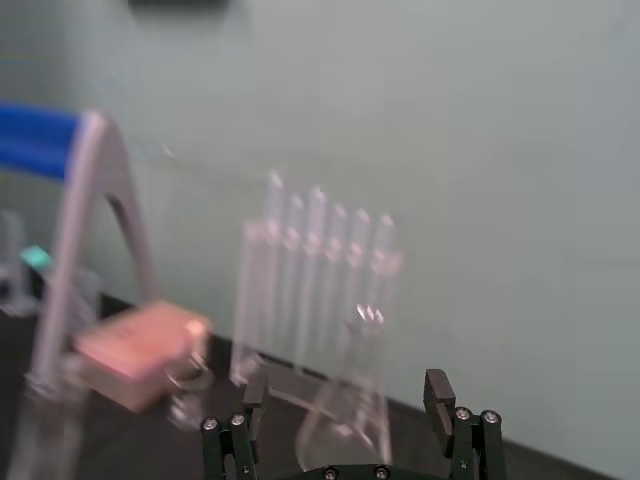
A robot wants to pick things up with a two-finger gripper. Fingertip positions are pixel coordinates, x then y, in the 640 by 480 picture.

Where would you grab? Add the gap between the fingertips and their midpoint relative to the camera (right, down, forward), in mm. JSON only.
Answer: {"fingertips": [[155, 401], [219, 396]], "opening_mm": 60, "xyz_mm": [-135, 152, 390]}

